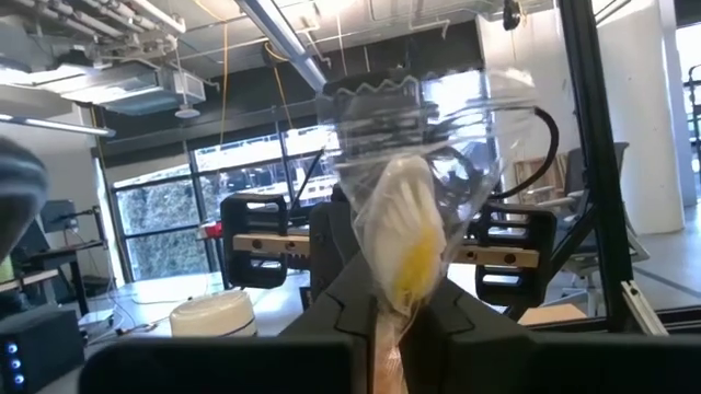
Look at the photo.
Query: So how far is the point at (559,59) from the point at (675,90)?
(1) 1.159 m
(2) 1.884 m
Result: 1
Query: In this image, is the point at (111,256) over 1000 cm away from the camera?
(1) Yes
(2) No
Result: 2
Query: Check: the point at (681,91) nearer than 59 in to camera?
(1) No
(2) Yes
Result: 1
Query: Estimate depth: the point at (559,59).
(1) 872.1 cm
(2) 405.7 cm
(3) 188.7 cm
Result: 2
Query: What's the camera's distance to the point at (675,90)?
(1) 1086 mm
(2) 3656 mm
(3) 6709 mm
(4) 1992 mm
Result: 2
